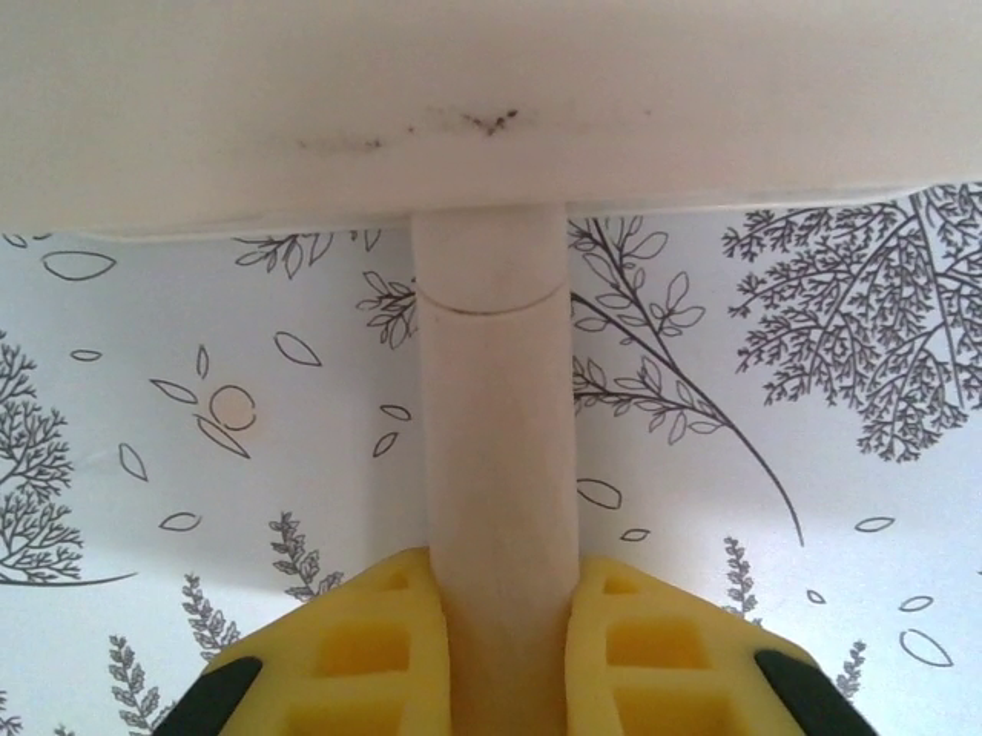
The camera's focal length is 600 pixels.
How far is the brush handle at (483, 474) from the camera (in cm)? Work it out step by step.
Physical size ≈ 1.9 cm
Edges: (427, 477), (574, 470)
Size in the image = √((574 − 427)² + (477 − 470)²) = 147 px
Distance = focal length × physical size / size in the image = 600 × 1.9 / 147 = 7.8 cm
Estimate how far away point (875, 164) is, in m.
0.064
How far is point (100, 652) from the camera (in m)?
0.102
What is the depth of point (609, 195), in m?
0.065
